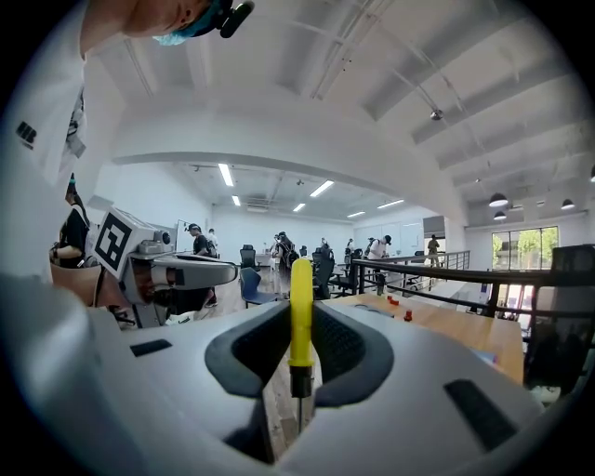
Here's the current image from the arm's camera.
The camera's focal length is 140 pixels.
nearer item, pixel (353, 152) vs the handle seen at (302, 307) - The handle seen at (302, 307)
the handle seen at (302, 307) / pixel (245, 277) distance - 200cm
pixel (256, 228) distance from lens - 542cm
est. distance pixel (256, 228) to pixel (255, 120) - 434cm
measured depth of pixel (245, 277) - 185cm
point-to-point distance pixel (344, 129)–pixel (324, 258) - 209cm
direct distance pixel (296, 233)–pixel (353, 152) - 415cm
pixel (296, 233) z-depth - 571cm
